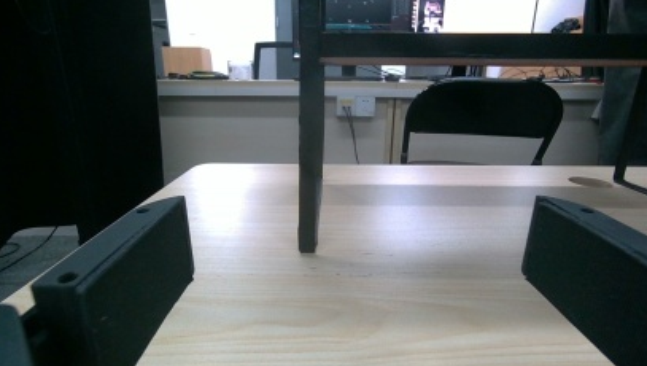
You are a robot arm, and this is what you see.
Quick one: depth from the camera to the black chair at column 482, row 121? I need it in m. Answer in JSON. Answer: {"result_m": 0.994}
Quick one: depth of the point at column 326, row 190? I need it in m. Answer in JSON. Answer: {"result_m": 0.453}
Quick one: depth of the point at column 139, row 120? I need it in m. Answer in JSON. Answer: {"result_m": 1.208}
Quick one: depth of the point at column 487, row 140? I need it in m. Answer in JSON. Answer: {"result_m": 1.414}
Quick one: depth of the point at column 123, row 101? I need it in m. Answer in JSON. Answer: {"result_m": 1.194}
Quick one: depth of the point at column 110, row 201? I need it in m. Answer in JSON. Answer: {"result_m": 1.286}
